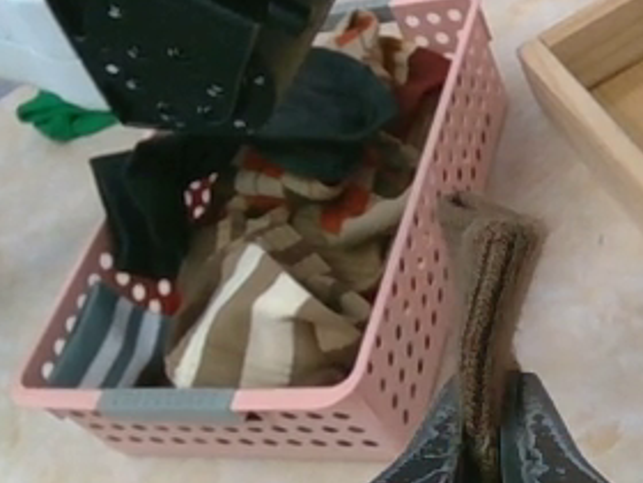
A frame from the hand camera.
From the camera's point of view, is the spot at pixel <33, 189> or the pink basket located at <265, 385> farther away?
Farther: the spot at pixel <33, 189>
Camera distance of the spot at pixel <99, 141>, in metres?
The camera is 0.848m from the spot at pixel <99, 141>.
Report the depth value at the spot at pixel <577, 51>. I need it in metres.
It's about 0.594m away.
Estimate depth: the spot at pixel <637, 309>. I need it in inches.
19.8in or so.
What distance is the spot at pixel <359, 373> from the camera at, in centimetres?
The camera is 45.0cm from the spot at pixel <359, 373>.
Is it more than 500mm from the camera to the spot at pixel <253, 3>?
no
